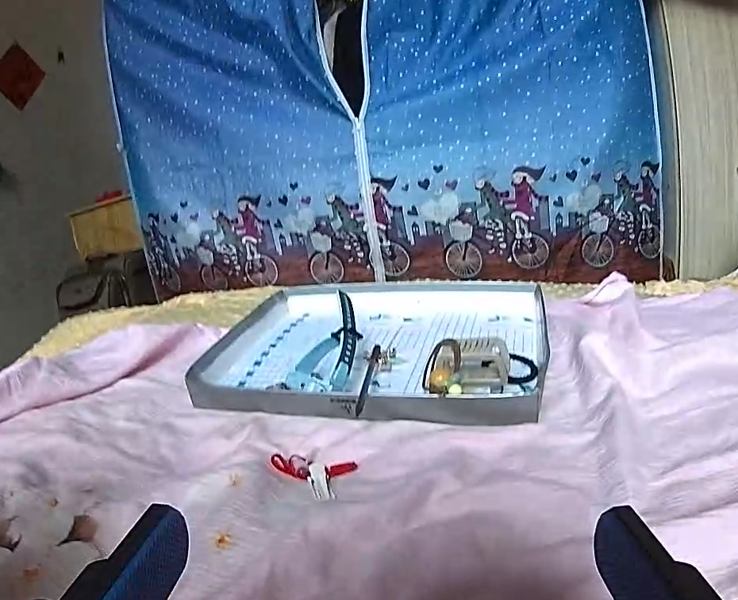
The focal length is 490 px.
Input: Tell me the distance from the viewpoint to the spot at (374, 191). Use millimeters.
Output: 1216 mm
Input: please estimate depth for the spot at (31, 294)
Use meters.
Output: 2.069 m
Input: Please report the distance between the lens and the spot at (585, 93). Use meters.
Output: 1.030 m
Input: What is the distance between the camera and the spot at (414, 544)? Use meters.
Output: 0.248 m
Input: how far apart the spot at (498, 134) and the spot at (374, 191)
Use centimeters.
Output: 33.9 cm
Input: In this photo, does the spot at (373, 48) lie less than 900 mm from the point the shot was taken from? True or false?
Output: False
